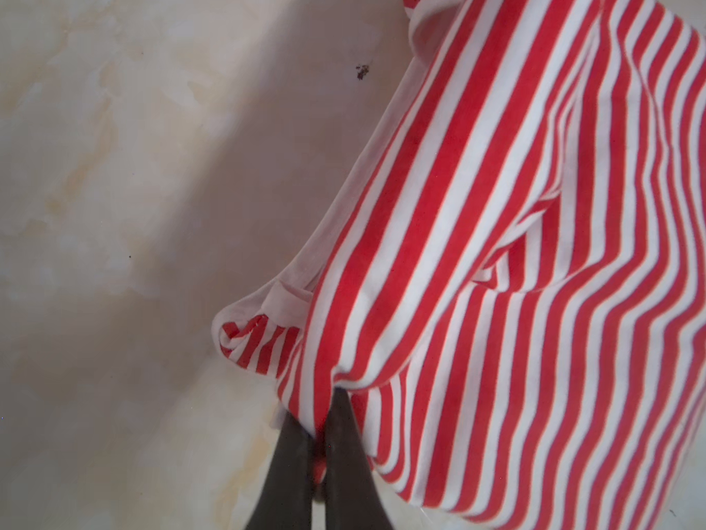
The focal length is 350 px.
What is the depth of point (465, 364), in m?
0.151
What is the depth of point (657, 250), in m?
0.156
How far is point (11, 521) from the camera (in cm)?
14.7
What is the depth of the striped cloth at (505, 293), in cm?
15.9
